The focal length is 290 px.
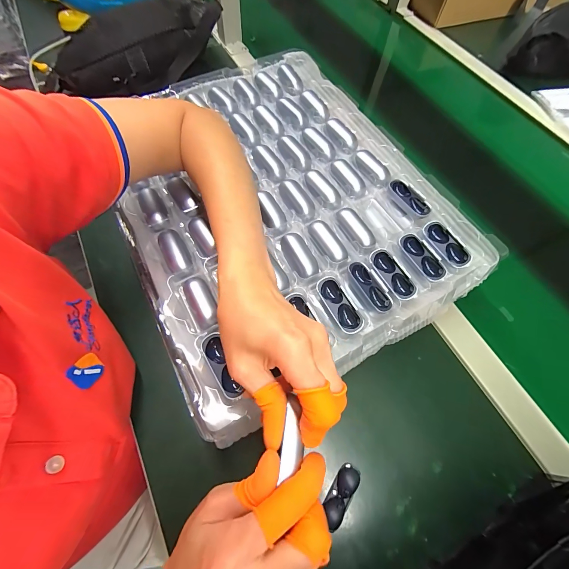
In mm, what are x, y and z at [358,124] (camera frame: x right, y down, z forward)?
(100, -218, 397)

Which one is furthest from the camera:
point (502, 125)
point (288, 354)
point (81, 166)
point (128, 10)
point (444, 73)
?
point (444, 73)

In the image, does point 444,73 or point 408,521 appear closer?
point 408,521

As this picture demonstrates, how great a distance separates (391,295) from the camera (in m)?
0.294

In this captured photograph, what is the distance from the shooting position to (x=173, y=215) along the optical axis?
33.6 centimetres

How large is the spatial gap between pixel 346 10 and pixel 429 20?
33.9 centimetres

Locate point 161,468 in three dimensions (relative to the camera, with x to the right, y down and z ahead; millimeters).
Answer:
(-119, 179, 283)

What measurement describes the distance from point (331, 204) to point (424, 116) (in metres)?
0.428

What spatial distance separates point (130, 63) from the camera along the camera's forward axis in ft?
1.639

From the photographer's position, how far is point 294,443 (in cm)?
17.9

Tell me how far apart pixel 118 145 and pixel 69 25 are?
0.627 meters

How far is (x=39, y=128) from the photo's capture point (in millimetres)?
198

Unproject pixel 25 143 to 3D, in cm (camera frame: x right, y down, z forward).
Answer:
(-16.9, -9.2, 19.0)

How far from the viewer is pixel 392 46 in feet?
2.535

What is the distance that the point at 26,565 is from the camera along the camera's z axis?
0.202 meters

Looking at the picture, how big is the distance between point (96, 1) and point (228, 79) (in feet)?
1.174

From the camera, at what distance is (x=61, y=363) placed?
20.7 centimetres

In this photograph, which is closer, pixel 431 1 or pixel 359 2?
pixel 431 1

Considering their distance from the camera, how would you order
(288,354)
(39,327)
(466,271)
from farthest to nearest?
(466,271)
(39,327)
(288,354)

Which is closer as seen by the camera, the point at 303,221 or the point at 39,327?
the point at 39,327

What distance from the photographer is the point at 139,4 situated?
520 mm

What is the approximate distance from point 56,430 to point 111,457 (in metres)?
0.055

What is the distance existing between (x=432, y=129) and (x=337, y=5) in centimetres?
63.5
